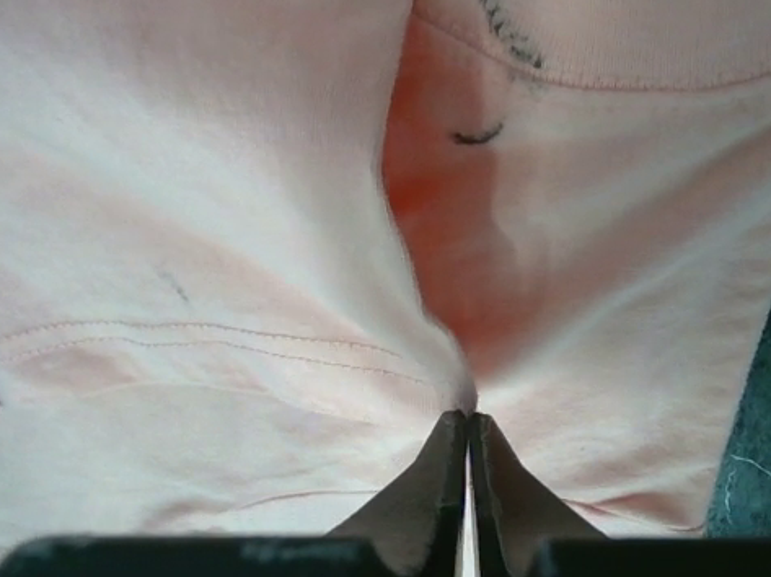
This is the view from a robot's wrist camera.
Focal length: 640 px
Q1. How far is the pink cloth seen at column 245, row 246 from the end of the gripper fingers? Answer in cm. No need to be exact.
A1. 7 cm.

